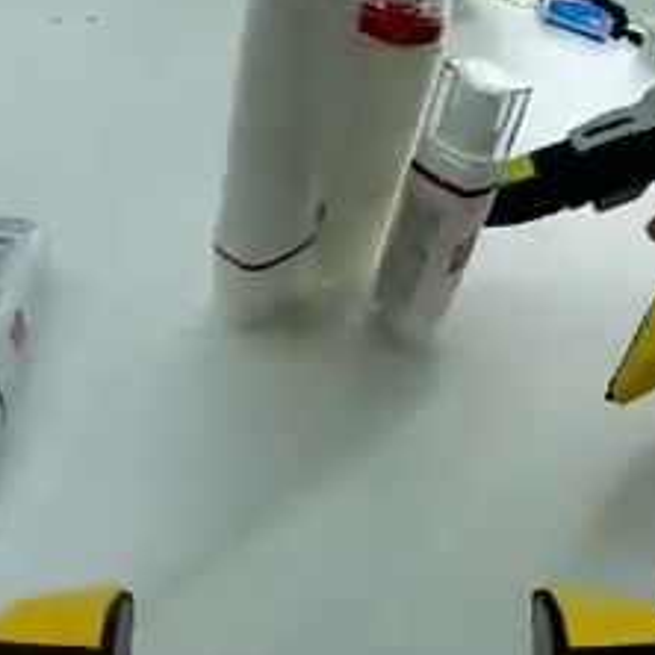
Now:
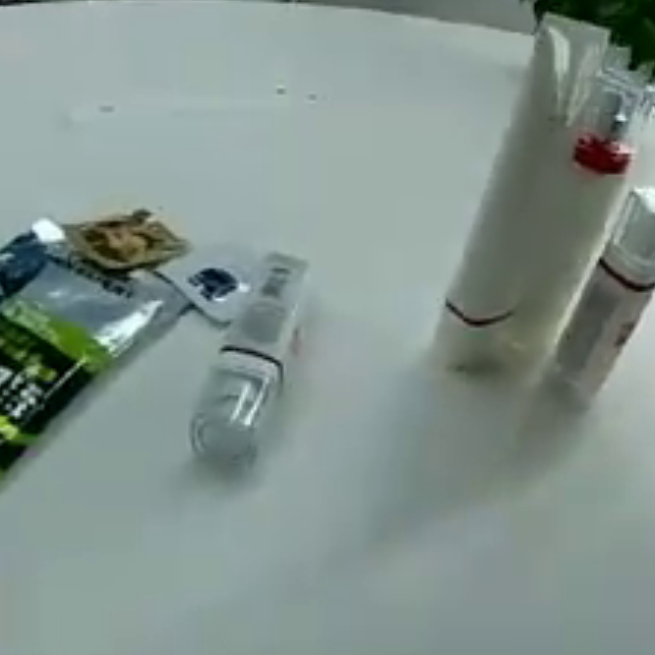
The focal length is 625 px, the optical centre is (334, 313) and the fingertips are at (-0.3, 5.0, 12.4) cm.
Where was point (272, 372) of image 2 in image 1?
out of view
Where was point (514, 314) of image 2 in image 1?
[309, 246]
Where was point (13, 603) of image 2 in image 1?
out of view
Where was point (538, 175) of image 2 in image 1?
[306, 56]
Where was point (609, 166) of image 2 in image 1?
[412, 36]
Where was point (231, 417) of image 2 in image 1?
out of view
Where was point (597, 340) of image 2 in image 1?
[424, 268]
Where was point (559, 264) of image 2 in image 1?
[359, 173]
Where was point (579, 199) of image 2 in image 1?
[374, 82]
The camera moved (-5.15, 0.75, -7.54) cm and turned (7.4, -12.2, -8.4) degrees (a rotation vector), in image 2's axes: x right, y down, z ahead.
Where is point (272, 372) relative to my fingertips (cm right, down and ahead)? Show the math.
Same point in image 1: out of view, so can't triangulate
Depth by eye ≈ 26.8 cm
Right of the camera = (x - centre x) × depth / focal length = (272 - 334) × 26.8 / 625 = -2.7 cm
Down from the camera = (y - centre y) × depth / focal length = (372 - 313) × 26.8 / 625 = 2.5 cm
Offset = (right, down, depth) - fingertips = (-2.7, 2.5, 26.8) - (-0.3, 5.0, 12.4) = (-2.4, -2.5, 14.4) cm
Between the fingers? no
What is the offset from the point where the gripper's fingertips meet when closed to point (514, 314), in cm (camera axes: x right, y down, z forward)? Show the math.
Same point in image 1: (309, 246)
Lens distortion: too large to triangulate
Depth by eye ≈ 34.2 cm
Right of the camera ≈ 10.1 cm
Down from the camera ≈ 0.1 cm
Offset = (right, down, depth) - fingertips = (10.1, 0.1, 34.2) - (-0.3, 5.0, 12.4) = (10.4, -4.9, 21.8) cm
Between the fingers? no
